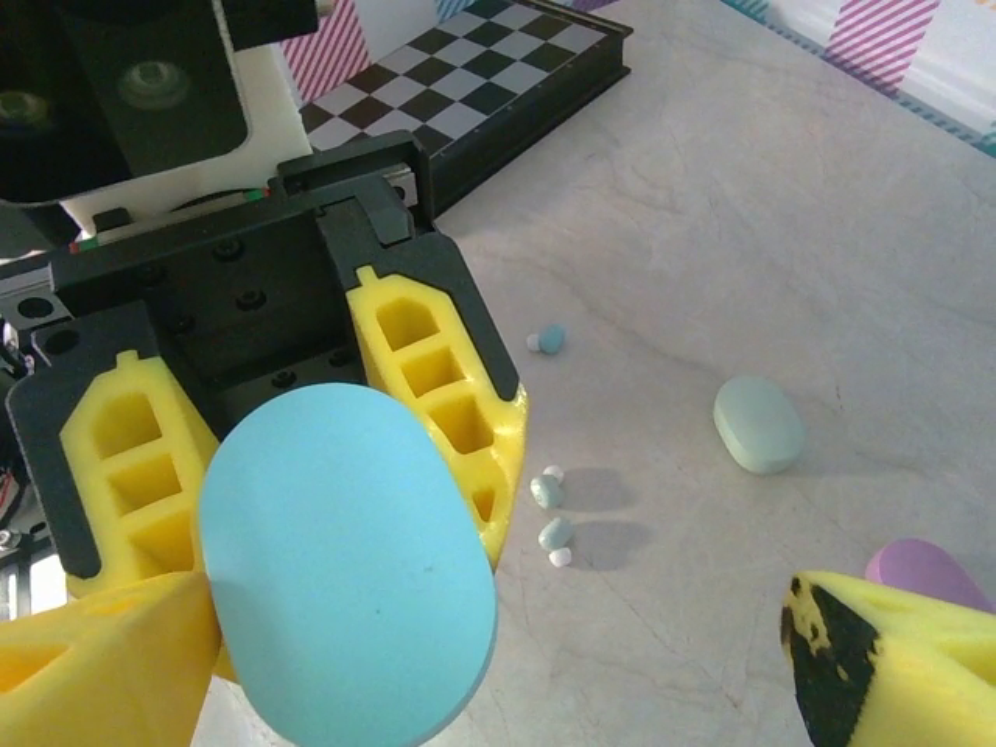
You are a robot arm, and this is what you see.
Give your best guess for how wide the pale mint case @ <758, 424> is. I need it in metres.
roughly 0.046 m
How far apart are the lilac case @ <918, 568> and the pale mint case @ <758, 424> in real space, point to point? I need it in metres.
roughly 0.103 m
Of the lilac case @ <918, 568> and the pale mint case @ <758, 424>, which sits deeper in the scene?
the pale mint case
